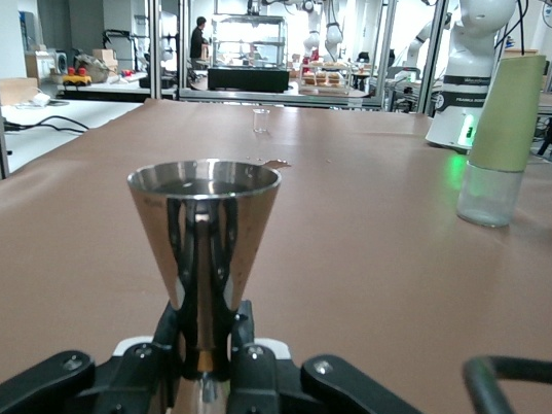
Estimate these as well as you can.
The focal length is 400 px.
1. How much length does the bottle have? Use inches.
Roughly 9.4 in.
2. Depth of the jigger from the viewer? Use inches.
About 4.1 in.
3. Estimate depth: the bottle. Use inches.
Somewhere near 21.4 in.
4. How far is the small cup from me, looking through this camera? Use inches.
Somewhere near 50.6 in.
